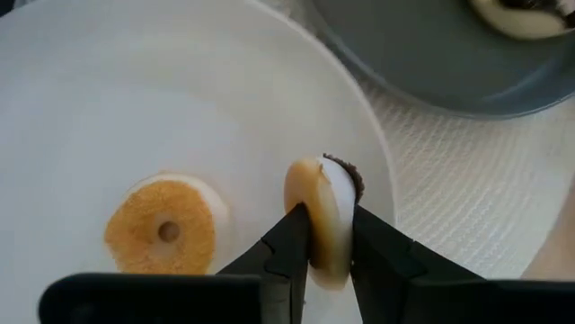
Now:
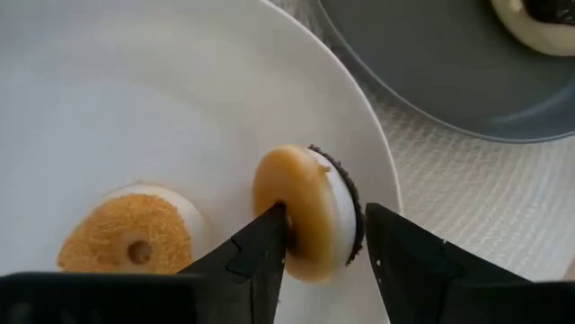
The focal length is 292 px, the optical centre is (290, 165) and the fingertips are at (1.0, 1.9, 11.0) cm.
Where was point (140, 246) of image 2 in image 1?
[169, 226]
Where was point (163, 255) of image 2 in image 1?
[190, 231]
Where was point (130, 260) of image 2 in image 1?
[160, 239]
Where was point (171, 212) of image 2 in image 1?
[195, 196]
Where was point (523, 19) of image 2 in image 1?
[496, 6]
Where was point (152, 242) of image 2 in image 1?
[180, 222]
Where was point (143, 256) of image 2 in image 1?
[171, 234]
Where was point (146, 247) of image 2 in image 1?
[174, 227]
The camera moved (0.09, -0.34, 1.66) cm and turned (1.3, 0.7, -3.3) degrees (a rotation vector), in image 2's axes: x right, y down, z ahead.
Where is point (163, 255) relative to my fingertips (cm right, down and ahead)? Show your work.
Match in image 1: (190, 231)
Lens distortion: small
Corrected for the turn = (190, 231) rotated by (-1.3, -0.7, 3.3) degrees = (182, 232)
Shift in y = 232 − 255 = -23 px
Pixels from centre = 232 − 165 = 67 px
Depth = (focal length × move down − pixels from centre × move ahead) ÷ shift = (292 × (-0.34) − 67 × 1.66) ÷ (-23) = (-99.28 − 111.22) ÷ (-23) = -210.5 ÷ (-23) = 9.2 cm
Right of the camera = (x − centre x) × depth ÷ focal length = (163 − 290) × 9.2 ÷ 292 = -4.0 cm
Down from the camera = (y − centre y) × depth ÷ focal length = (255 − 165) × 9.2 ÷ 292 = 2.8 cm
Offset = (right, down, depth) − fingertips = (-4.0, 2.8, 9.2) − (1.0, 1.9, 11.0) = (-5.0, 0.9, -1.8) cm
Between the fingers? no
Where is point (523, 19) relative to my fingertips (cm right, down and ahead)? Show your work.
Match in image 1: (496, 6)
Lens distortion: small
Corrected for the turn = (496, 6) rotated by (-1.3, -0.7, 3.3) degrees = (497, 28)
Shift in x = 497 − 523 = -26 px
Pixels from centre = 497 − 290 = 207 px
Depth = (focal length × move right − pixels from centre × move ahead) ÷ shift = (292 × 0.09 − 207 × 1.66) ÷ (-26) = (26.28 − 343.62) ÷ (-26) = -317.34 ÷ (-26) = 12.2 cm
Right of the camera ≈ 9.9 cm
Down from the camera ≈ -6.2 cm
Offset = (right, down, depth) − fingertips = (9.9, -6.2, 12.2) − (1.0, 1.9, 11.0) = (8.9, -8.1, 1.2) cm
Between the fingers? no
